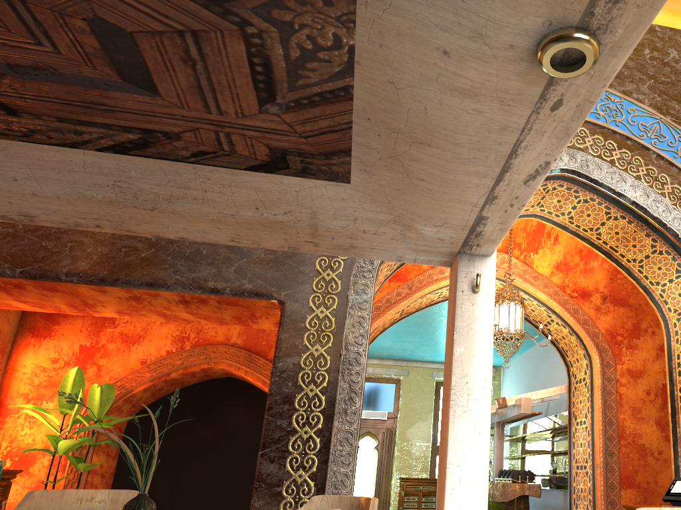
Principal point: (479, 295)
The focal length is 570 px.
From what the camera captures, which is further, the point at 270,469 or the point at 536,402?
the point at 536,402

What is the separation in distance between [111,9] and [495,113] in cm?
118

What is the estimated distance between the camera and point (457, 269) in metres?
3.10

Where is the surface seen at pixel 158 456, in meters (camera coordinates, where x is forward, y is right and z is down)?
(7.91, -4.41, 2.25)

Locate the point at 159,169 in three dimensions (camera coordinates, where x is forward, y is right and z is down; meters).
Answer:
(2.50, -1.41, -0.56)

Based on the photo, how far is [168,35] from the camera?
1.75 meters

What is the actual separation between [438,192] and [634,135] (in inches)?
177

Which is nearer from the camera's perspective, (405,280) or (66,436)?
(66,436)

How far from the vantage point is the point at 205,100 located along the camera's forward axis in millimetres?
2051

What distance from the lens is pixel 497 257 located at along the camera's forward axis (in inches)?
348

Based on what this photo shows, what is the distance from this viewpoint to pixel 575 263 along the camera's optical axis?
361 inches

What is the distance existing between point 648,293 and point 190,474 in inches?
262

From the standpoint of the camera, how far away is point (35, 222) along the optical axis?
113 inches

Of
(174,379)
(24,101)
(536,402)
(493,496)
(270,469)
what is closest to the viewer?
(24,101)

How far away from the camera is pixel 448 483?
275 cm

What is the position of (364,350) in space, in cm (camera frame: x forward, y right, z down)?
(487, -96, 47)

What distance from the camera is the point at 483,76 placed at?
5.73ft

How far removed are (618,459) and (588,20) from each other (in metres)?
7.92

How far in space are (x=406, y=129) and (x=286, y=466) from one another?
339 centimetres

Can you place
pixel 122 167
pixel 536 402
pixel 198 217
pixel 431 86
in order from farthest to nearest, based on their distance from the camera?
pixel 536 402
pixel 198 217
pixel 122 167
pixel 431 86

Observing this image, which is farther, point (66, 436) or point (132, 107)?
point (66, 436)

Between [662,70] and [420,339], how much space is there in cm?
858

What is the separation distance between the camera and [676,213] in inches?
237
